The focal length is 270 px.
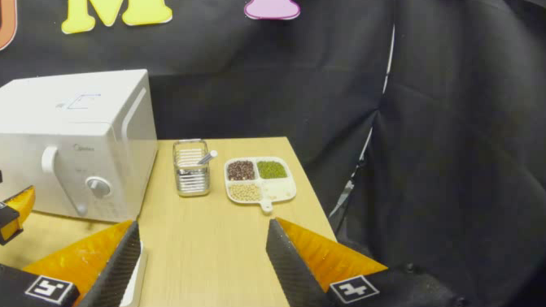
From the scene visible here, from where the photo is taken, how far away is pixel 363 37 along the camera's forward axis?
29.95 inches

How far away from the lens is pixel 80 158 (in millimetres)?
315

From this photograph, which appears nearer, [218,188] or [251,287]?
[251,287]

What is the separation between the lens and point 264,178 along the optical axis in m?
0.627

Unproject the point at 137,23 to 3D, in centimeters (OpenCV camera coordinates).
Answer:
(-37.9, -43.9, 59.7)

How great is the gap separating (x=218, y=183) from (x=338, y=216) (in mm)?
919

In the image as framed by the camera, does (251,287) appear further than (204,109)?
No

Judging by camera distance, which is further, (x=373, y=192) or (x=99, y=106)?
(x=373, y=192)

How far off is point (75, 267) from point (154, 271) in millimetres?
365

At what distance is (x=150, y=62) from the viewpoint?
676 mm

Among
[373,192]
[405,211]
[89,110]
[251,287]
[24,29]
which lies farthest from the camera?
[373,192]

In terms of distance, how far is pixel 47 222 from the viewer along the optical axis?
371 mm

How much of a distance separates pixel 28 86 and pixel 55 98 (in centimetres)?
18.3

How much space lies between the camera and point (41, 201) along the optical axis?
355 mm

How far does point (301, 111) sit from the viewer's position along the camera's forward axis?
889mm

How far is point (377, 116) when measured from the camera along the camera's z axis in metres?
0.957

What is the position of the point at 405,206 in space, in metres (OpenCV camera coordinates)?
(0.506, 0.229, 0.854)

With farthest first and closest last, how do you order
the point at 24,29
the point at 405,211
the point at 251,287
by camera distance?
the point at 405,211 > the point at 24,29 > the point at 251,287

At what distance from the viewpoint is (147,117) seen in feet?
1.787

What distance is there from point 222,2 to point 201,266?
2.462ft

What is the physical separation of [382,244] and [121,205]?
101.3 cm

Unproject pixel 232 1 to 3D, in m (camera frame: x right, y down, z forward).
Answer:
(-0.087, -0.493, 0.623)

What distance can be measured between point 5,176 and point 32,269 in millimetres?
470
